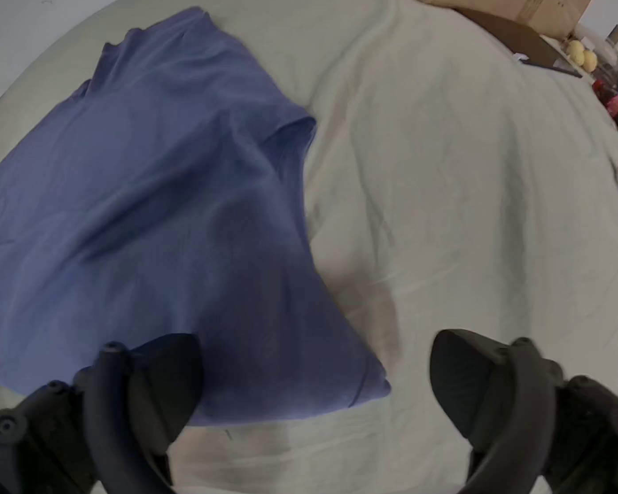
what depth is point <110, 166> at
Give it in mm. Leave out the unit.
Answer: 149
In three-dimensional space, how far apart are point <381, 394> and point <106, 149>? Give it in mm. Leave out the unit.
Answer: 257
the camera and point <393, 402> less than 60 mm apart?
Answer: No.
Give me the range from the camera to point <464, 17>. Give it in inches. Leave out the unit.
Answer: 8.7
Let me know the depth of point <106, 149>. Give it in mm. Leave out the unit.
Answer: 154
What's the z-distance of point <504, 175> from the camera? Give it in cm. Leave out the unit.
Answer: 14.3
